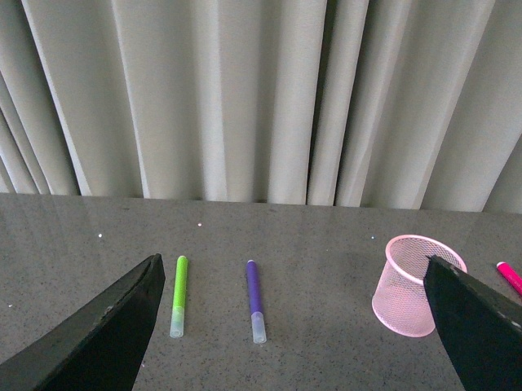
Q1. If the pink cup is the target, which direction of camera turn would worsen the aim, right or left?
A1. Left.

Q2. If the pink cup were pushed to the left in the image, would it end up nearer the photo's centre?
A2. Yes.

